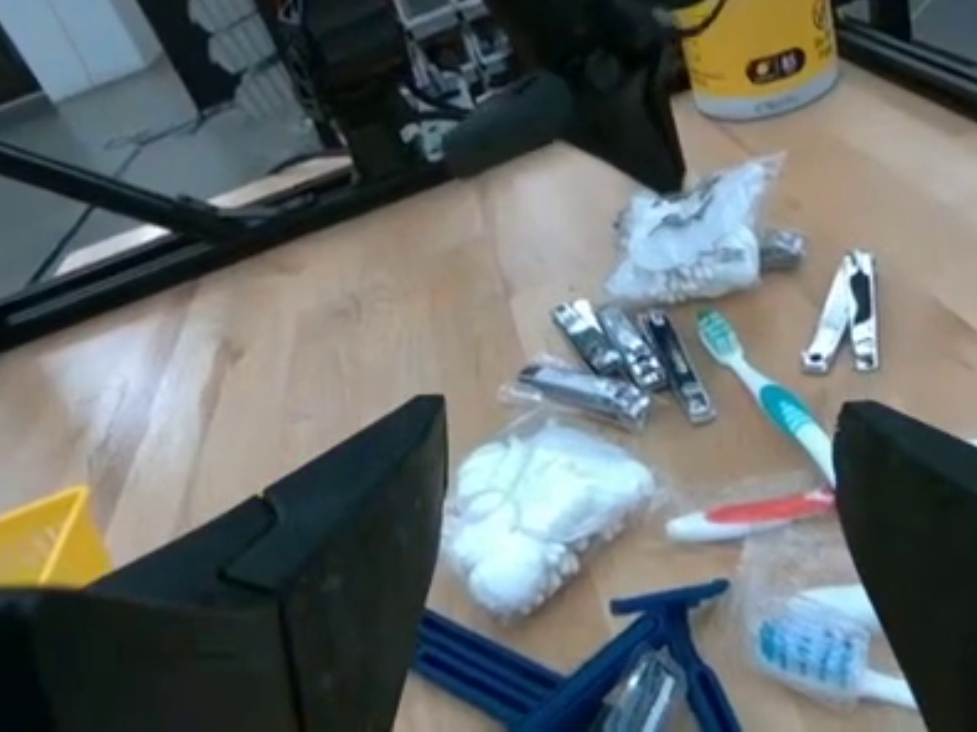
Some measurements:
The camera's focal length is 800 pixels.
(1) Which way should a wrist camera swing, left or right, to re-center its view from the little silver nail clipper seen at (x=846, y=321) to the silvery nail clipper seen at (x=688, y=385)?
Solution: Left
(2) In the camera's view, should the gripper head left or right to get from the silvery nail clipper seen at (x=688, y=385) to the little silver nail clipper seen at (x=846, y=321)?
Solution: Right
